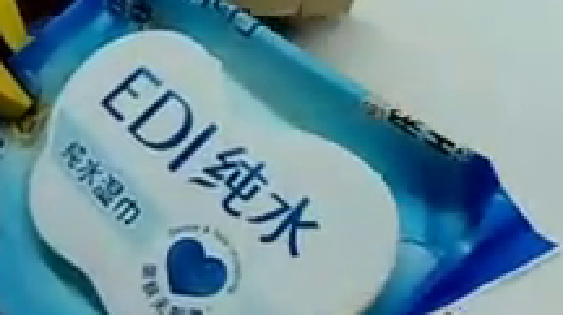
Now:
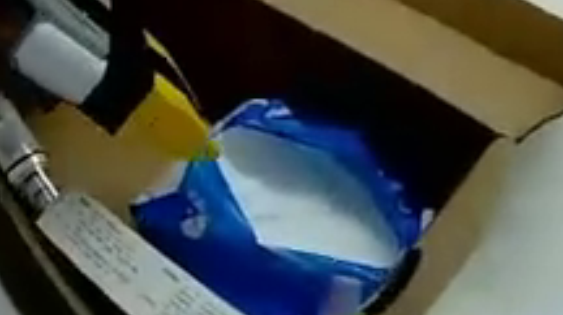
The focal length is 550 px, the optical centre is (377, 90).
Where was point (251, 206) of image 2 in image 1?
hidden
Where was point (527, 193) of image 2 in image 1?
hidden
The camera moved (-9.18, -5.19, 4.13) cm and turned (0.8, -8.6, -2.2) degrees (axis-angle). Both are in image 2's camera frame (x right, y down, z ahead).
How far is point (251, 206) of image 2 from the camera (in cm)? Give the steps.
Same point in image 1: hidden, so can't triangulate
Depth by eye ≈ 22.2 cm
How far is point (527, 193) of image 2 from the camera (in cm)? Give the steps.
Same point in image 1: hidden, so can't triangulate
Depth by eye ≈ 29.5 cm
